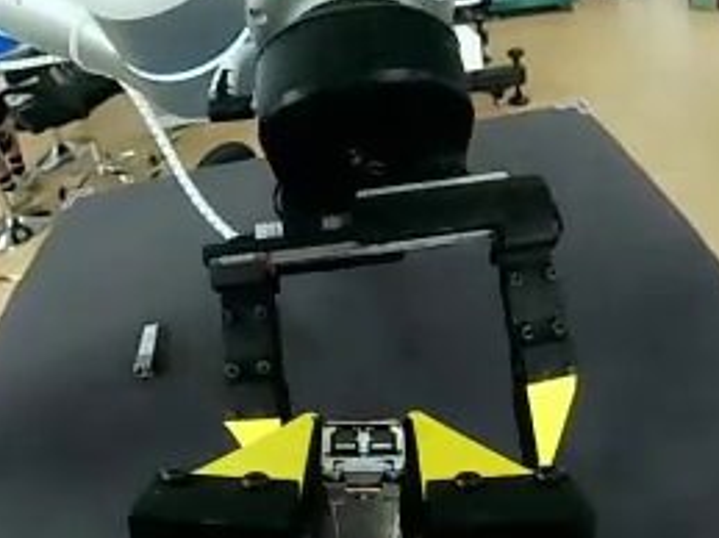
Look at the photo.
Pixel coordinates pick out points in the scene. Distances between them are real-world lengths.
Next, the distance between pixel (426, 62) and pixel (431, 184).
Straight line: 63 mm.

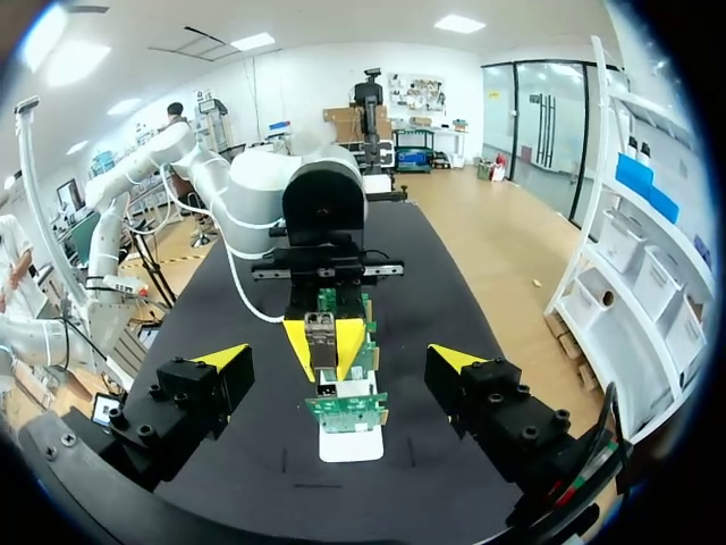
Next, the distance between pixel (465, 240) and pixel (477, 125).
Straight line: 3166 mm.

